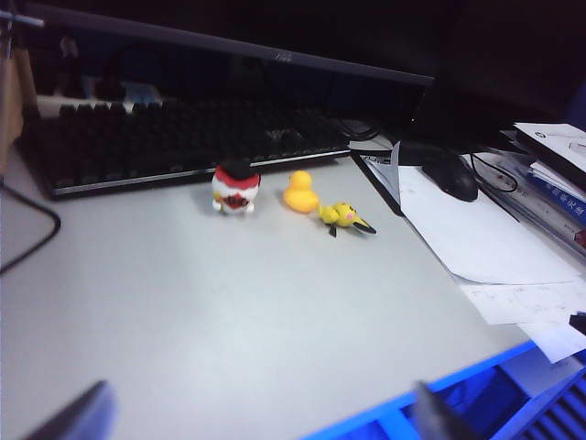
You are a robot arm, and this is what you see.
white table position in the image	x=230, y=313
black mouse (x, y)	x=450, y=175
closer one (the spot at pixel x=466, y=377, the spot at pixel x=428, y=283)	the spot at pixel x=466, y=377
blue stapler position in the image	not in view
